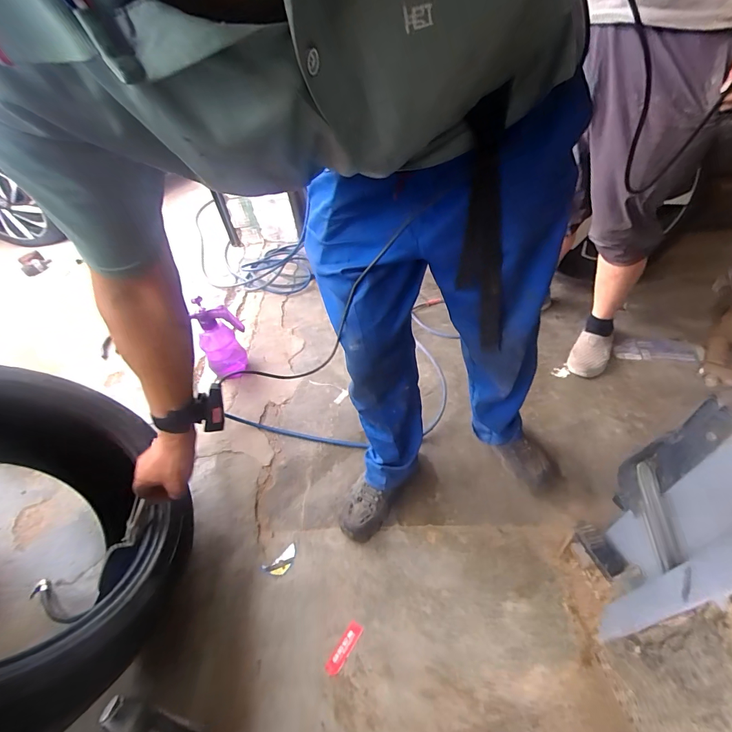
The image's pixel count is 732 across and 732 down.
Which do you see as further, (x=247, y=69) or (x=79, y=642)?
(x=79, y=642)

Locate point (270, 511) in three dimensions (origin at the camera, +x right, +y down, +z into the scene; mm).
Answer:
(-238, 362, 918)

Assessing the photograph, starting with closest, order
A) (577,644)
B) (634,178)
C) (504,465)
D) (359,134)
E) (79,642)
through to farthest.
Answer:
1. (359,134)
2. (79,642)
3. (577,644)
4. (634,178)
5. (504,465)

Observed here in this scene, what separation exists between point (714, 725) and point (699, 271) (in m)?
1.546

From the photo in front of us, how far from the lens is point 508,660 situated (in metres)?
0.693

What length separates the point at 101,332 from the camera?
226.4 cm

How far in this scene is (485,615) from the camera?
749 mm

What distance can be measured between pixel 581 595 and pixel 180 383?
0.863m

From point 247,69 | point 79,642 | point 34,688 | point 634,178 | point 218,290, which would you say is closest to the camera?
point 247,69

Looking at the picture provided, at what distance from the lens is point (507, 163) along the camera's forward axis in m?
0.468

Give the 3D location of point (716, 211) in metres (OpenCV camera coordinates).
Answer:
(1.350, -0.594, 1.419)

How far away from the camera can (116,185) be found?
0.271 meters

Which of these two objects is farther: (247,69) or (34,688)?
(34,688)

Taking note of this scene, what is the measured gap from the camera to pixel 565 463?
948 millimetres

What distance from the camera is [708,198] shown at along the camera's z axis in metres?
1.429

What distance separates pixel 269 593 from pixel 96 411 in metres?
0.563

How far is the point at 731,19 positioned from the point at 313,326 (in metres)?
1.233

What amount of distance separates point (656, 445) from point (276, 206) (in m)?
1.676

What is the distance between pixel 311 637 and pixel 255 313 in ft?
3.639

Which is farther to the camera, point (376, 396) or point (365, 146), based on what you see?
point (376, 396)

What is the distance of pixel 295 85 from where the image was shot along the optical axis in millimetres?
207

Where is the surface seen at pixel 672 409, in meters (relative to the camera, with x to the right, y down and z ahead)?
(0.872, 0.123, 1.049)

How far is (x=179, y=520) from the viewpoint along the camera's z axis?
73.2 centimetres
